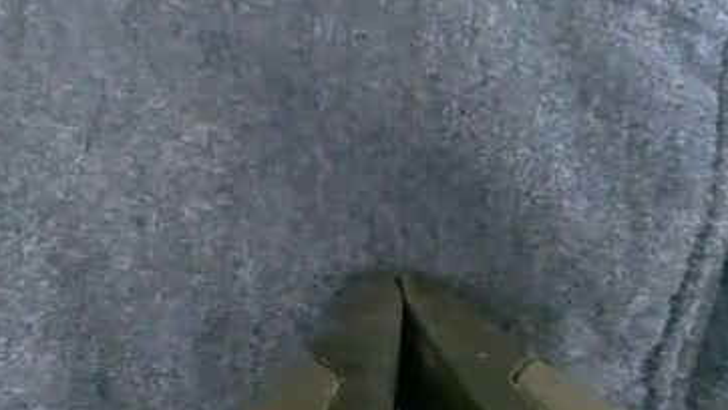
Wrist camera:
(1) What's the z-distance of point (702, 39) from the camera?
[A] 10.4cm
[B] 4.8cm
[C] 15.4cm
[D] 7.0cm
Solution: A
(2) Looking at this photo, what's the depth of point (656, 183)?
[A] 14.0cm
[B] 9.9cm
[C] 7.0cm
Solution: B
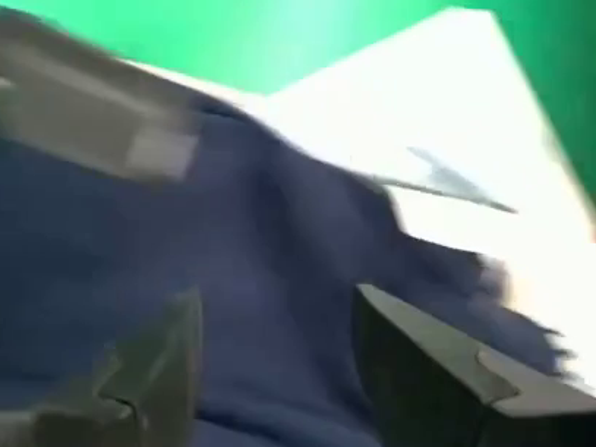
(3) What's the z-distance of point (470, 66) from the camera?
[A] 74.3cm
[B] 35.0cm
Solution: B
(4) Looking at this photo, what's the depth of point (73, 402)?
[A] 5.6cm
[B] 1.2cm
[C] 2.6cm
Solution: A
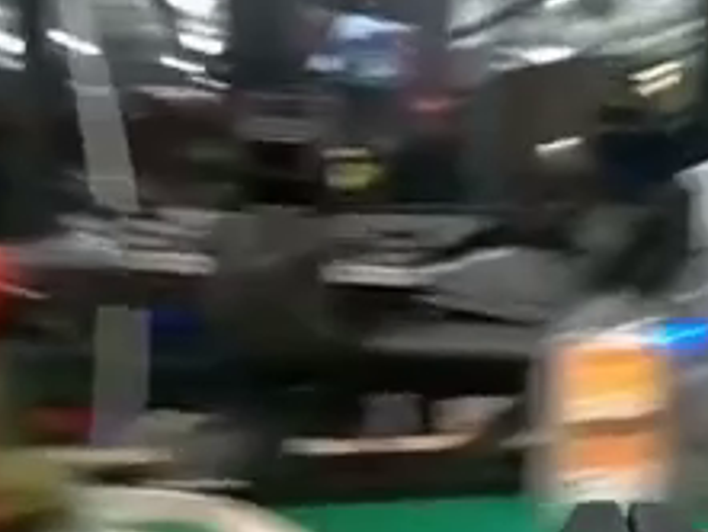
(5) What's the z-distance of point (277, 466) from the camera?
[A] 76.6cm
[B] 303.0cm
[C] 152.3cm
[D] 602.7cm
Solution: A
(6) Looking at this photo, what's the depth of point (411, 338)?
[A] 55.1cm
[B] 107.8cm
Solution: B
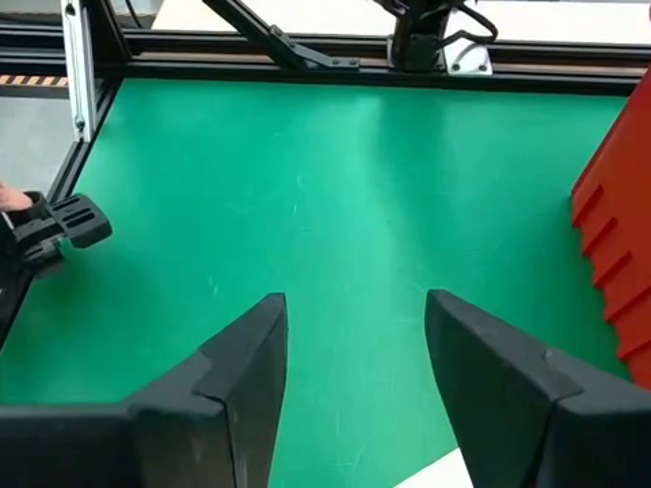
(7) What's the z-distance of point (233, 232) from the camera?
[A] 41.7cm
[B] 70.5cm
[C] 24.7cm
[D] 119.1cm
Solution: A
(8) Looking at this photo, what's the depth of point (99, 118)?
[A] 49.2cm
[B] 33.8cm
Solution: A
